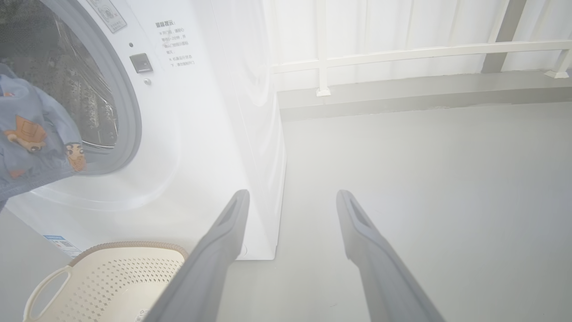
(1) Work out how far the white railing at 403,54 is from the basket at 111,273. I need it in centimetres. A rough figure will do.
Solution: 124 centimetres
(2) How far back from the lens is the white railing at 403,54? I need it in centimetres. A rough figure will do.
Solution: 94 centimetres
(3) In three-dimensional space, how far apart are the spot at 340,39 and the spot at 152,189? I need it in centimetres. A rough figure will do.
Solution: 92 centimetres
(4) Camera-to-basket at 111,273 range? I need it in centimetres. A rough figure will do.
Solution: 48 centimetres
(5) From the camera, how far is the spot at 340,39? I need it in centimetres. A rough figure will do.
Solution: 94 centimetres
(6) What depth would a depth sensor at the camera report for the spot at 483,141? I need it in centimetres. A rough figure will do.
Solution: 73 centimetres
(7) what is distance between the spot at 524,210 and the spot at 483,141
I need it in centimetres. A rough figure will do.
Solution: 30 centimetres
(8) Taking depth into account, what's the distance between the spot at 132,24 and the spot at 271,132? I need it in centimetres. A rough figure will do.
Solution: 34 centimetres
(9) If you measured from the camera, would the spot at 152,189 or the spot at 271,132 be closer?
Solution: the spot at 152,189
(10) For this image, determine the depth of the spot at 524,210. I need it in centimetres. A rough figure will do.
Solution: 51 centimetres
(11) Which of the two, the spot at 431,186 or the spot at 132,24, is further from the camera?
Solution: the spot at 431,186
